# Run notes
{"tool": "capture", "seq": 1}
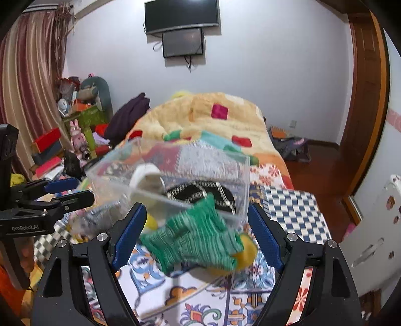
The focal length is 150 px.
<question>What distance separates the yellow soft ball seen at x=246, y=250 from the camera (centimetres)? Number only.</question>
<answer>13.3</answer>
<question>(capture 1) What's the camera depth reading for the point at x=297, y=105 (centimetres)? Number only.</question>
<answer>138.5</answer>
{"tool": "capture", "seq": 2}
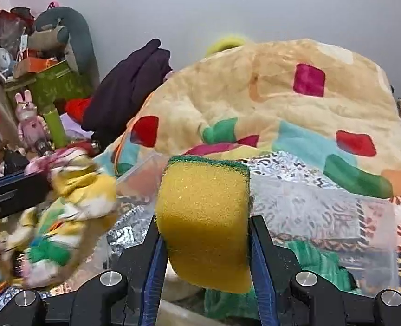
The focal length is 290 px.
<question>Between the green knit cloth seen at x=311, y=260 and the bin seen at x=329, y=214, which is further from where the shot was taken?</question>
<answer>bin</answer>
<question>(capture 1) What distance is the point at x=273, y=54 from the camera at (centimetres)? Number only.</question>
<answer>111.5</answer>
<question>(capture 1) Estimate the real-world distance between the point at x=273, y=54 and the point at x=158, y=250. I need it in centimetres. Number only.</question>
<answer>177.0</answer>
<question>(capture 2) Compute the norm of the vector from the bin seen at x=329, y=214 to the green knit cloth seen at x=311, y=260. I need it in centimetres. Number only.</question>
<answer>15.5</answer>
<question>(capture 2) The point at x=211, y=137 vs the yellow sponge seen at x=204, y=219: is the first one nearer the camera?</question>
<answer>no</answer>
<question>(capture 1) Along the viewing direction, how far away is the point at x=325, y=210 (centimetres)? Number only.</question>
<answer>85.0</answer>
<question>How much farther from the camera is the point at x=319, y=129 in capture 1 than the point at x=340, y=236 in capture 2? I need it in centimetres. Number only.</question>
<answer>119.1</answer>
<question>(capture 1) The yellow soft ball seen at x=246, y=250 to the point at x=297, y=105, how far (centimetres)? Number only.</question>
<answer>184.5</answer>
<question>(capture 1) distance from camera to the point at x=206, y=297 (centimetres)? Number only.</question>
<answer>13.5</answer>
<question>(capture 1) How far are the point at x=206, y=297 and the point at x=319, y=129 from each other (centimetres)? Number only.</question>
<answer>217.1</answer>
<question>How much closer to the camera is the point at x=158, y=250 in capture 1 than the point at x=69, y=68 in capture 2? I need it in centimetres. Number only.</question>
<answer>143.0</answer>
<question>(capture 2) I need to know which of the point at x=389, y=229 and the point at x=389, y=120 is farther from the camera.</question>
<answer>point at x=389, y=120</answer>
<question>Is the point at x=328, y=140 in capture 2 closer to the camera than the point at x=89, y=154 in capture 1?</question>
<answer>yes</answer>
